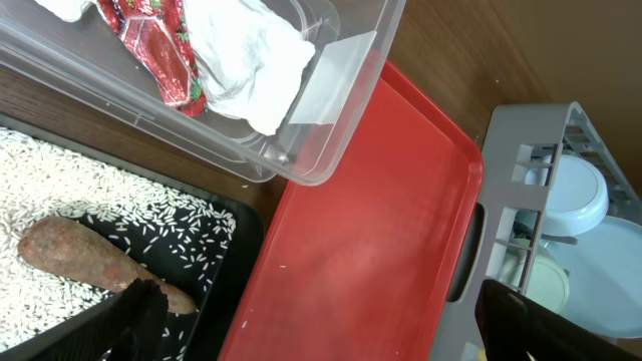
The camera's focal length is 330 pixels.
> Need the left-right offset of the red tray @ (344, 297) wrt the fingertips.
2.6 cm right to line up with the red tray @ (344, 297).
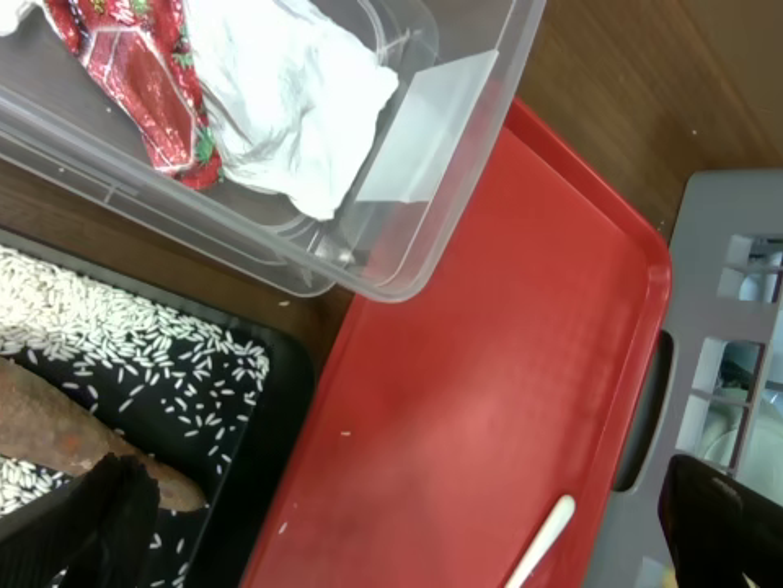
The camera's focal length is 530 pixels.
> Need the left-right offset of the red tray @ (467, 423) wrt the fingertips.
4.1 cm right to line up with the red tray @ (467, 423).
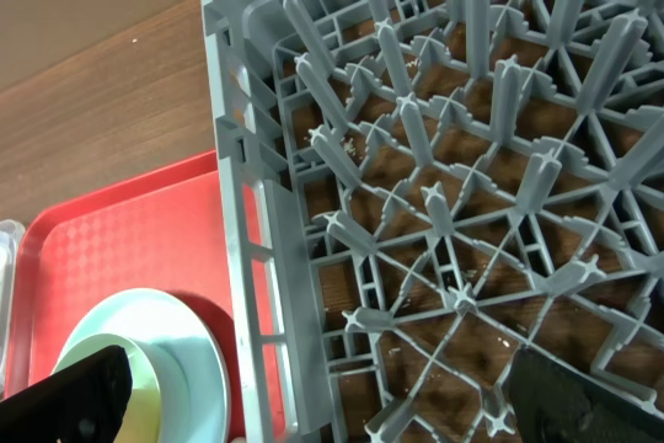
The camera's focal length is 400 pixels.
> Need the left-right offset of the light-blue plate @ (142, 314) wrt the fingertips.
15.4 cm left to line up with the light-blue plate @ (142, 314).
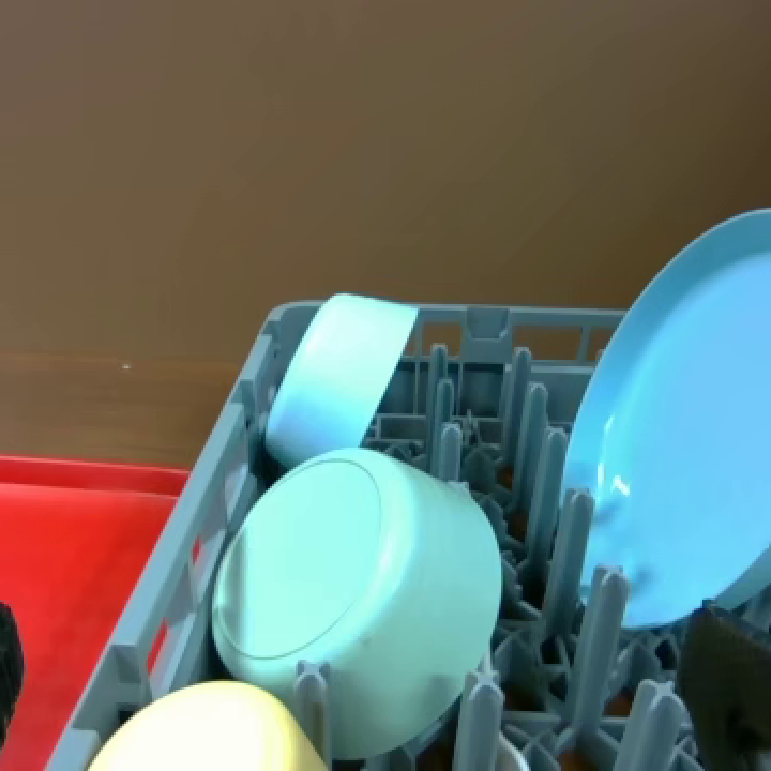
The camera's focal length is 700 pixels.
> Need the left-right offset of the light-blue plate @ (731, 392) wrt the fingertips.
16.4 cm right to line up with the light-blue plate @ (731, 392).
